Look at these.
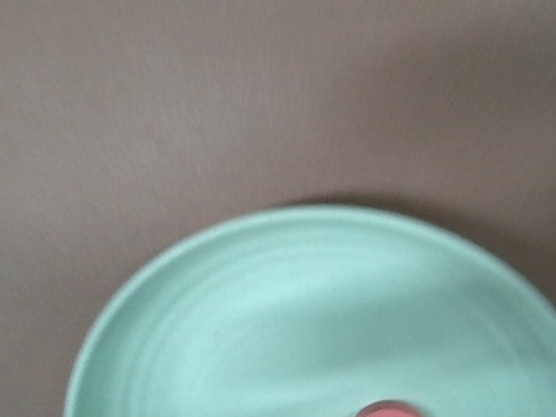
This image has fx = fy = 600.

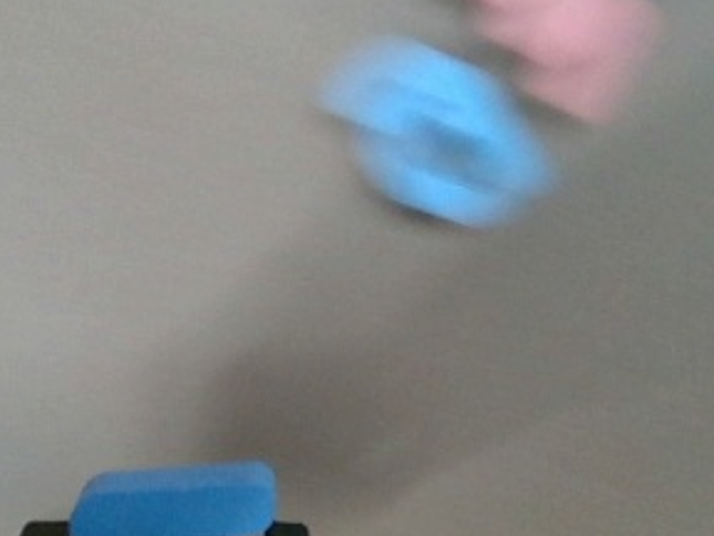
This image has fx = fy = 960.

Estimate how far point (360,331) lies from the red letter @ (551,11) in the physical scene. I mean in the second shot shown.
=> 72 millimeters
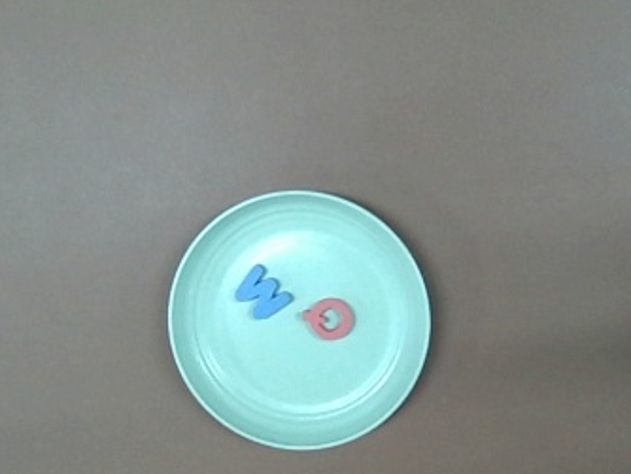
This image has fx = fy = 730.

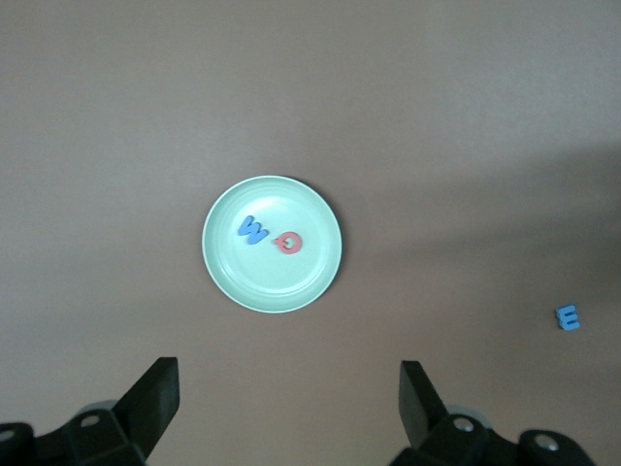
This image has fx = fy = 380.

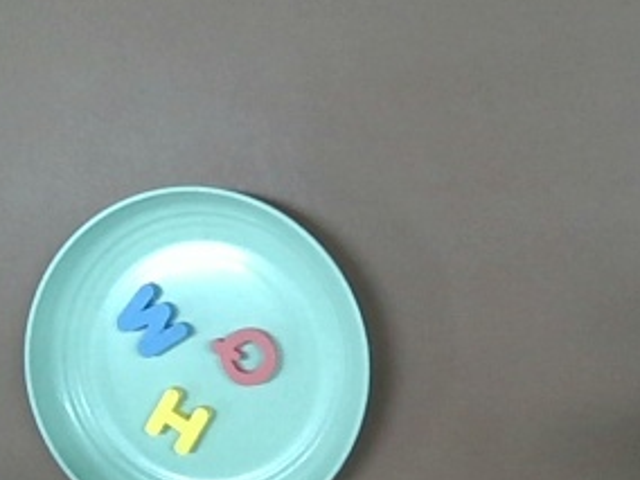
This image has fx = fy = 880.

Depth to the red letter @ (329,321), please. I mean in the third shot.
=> 570 millimeters
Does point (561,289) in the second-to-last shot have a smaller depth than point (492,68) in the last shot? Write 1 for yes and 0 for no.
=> 0
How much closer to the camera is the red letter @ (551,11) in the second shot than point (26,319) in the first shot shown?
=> 62 millimeters
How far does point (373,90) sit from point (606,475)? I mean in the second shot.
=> 92 millimeters
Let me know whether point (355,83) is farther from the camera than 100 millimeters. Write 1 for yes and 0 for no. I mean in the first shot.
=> 1
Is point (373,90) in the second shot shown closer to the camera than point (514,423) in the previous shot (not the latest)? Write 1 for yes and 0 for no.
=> 1
